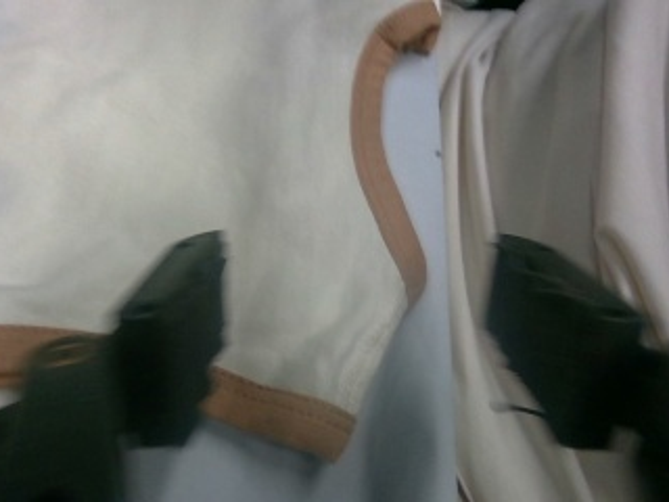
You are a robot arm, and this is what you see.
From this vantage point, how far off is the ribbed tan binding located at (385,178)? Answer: 15.1 centimeters
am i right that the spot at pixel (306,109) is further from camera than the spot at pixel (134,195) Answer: yes
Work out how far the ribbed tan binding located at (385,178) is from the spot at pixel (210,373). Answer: 9.1 centimeters
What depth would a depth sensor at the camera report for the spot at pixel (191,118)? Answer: 15.3 centimeters
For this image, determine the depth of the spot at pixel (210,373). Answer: 8.3 centimeters
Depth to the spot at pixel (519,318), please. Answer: 8.4 centimeters
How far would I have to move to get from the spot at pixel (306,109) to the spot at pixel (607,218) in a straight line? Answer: 10.1 centimeters
